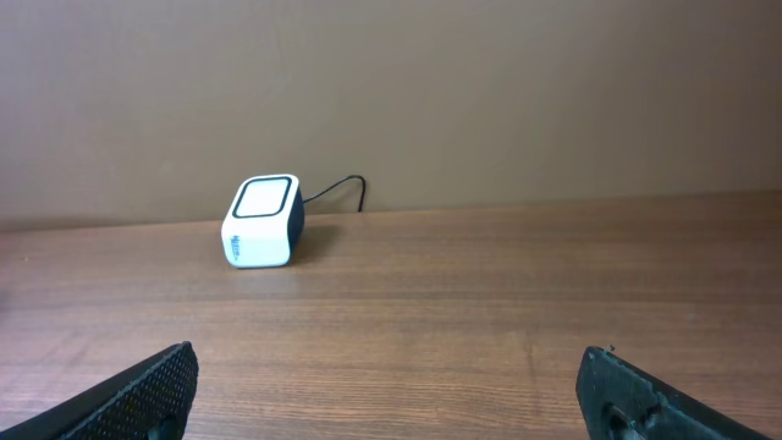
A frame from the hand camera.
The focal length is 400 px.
**Question:** What gripper opening do I need for the white box-shaped scanner? Use millimetres.
**Answer:** 104 mm

